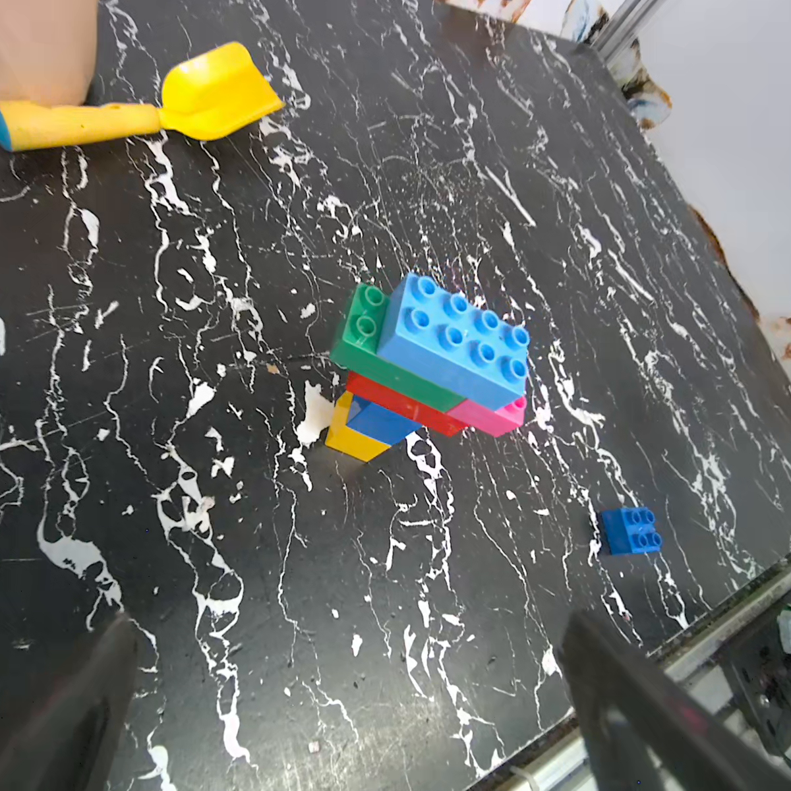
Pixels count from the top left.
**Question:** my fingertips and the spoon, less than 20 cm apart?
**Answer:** no

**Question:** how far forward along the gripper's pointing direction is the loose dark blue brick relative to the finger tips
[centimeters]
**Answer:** 19.4 cm

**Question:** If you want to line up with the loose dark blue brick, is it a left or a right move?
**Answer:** right

